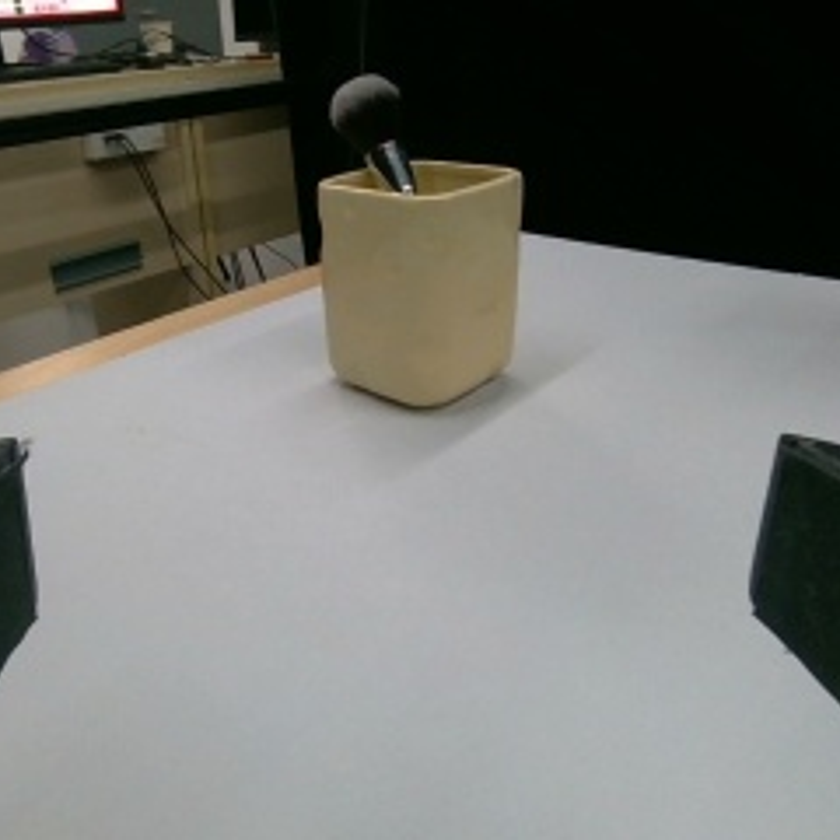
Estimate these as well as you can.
Can you see the cup? Return a boolean. True
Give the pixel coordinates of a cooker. No cooker in this image
